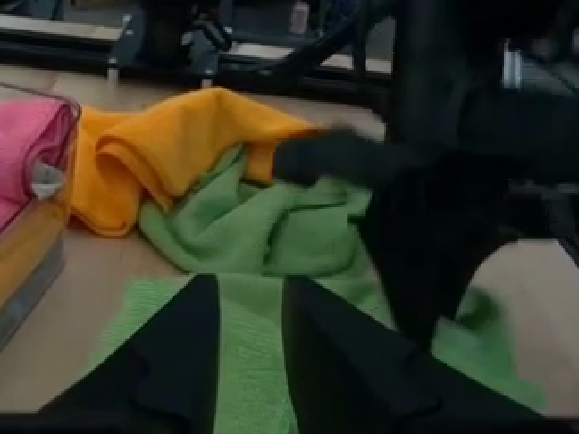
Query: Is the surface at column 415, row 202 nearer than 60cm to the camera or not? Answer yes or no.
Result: Yes
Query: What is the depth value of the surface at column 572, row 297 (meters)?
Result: 0.454m
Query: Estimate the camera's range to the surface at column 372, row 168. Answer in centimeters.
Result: 25.7cm
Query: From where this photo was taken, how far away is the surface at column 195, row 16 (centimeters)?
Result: 65.0cm
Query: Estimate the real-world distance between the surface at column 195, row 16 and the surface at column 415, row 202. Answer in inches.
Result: 18.0in
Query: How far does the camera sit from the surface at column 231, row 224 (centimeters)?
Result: 38.5cm
